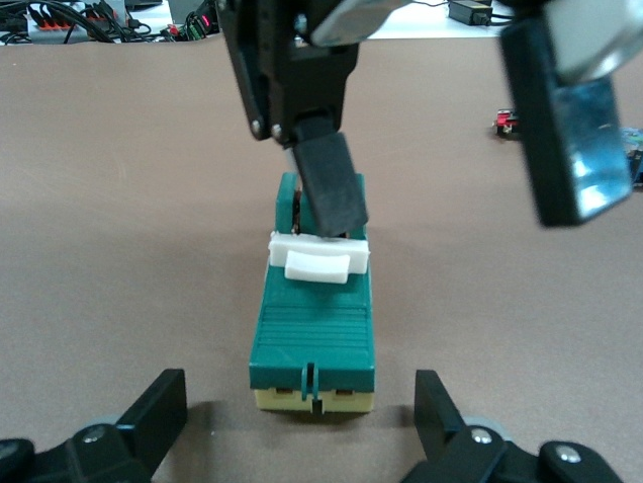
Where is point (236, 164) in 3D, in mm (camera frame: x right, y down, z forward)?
(-67, -60, 307)

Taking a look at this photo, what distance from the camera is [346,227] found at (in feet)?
0.498

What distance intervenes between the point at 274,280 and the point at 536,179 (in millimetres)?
102

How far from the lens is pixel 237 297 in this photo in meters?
0.197

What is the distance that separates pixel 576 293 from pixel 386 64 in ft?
1.378

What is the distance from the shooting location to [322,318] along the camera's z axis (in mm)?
147

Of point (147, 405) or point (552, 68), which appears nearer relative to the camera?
point (552, 68)

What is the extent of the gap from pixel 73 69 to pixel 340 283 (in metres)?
0.560

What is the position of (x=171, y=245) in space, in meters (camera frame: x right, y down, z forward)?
(-0.088, 0.002, 0.229)

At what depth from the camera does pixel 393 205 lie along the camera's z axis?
26.1 cm

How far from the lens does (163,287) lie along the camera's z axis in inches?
8.00

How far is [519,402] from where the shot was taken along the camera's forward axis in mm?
151

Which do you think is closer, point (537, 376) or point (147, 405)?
point (147, 405)

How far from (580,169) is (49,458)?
0.511ft

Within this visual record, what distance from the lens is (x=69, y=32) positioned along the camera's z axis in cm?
64.8

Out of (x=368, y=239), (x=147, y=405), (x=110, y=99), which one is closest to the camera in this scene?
(x=147, y=405)

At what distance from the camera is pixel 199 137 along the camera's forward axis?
1.143 ft

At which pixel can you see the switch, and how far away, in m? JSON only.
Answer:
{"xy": [314, 322], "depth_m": 0.145}
